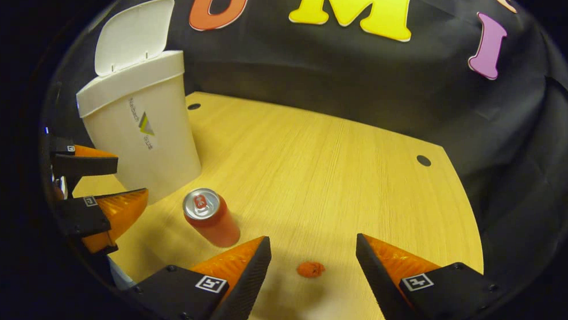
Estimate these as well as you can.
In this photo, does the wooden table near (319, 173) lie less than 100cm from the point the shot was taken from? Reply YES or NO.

YES.

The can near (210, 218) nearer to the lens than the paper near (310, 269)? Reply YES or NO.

YES.

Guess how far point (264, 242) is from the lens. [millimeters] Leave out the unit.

142

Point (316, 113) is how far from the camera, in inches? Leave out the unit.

24.0

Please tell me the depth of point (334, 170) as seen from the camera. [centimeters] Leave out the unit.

39.6

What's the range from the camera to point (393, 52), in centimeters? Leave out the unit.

35.9

